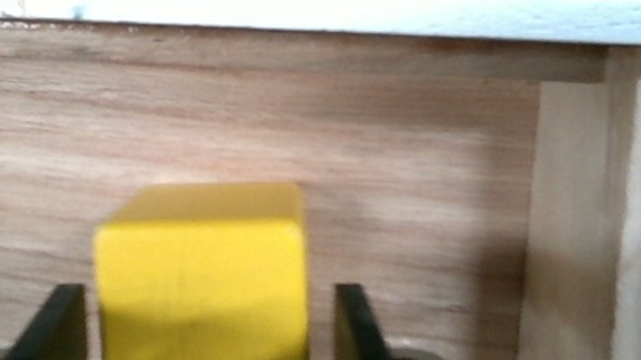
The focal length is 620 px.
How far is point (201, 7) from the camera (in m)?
0.115
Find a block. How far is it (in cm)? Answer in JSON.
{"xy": [198, 263], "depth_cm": 14.1}
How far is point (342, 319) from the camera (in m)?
0.141
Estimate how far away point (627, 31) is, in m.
0.109
